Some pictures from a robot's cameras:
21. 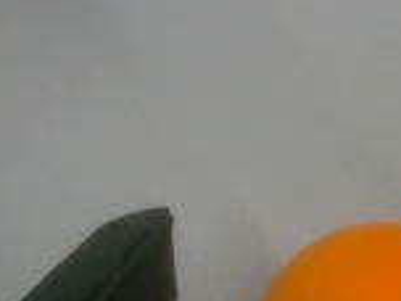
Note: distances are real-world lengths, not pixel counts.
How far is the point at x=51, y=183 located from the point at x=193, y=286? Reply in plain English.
About 4.4 centimetres apart.
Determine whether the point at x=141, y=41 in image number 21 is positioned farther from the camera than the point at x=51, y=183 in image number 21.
Yes.
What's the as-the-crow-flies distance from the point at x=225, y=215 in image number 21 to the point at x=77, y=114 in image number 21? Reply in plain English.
Just about 4.9 centimetres.
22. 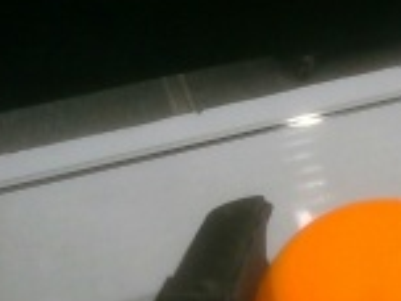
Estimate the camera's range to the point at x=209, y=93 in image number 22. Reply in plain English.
About 140.2 centimetres.
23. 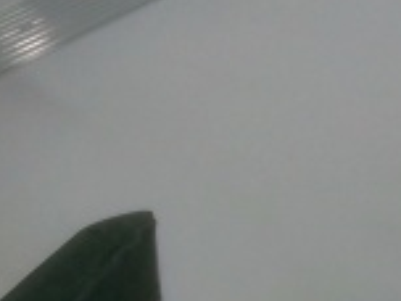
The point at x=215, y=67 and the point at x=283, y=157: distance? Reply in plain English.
approx 10.3 centimetres
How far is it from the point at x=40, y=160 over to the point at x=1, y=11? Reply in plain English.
12.3 centimetres or so.
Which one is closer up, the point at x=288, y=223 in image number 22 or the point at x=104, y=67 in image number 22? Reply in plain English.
The point at x=288, y=223 in image number 22, by the look of it.
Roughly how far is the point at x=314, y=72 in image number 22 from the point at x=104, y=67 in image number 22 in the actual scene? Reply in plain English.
The distance is about 47.9 centimetres.
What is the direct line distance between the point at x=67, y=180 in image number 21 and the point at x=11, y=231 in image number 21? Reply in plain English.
I'd say 1.6 centimetres.
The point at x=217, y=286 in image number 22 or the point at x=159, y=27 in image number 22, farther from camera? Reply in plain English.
I think the point at x=159, y=27 in image number 22.
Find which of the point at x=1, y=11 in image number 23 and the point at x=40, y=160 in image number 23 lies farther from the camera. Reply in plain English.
The point at x=1, y=11 in image number 23 is farther.
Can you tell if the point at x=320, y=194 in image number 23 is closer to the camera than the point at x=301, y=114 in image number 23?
Yes.
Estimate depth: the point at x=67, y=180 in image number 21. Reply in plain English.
Close to 14.0 centimetres.
